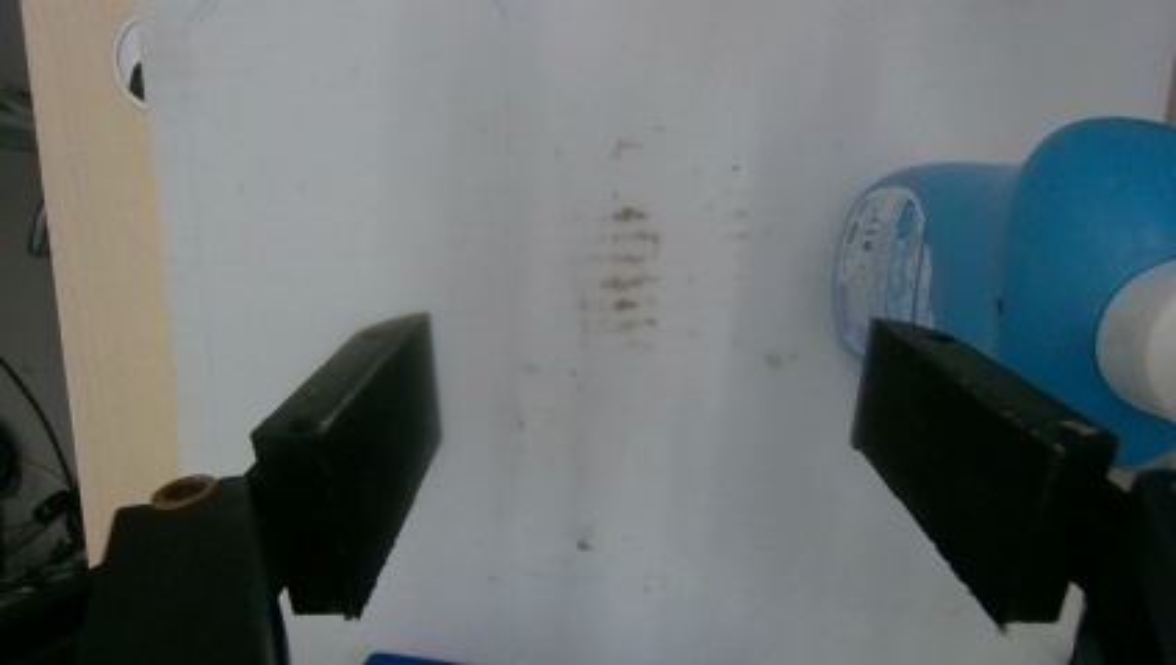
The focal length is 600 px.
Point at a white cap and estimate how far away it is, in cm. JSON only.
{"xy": [1138, 328], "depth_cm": 11.4}
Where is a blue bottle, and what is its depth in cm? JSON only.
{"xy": [1013, 256], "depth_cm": 14.0}
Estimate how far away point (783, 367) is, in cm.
30.3
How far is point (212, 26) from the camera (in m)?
0.31
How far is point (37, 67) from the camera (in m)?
0.35
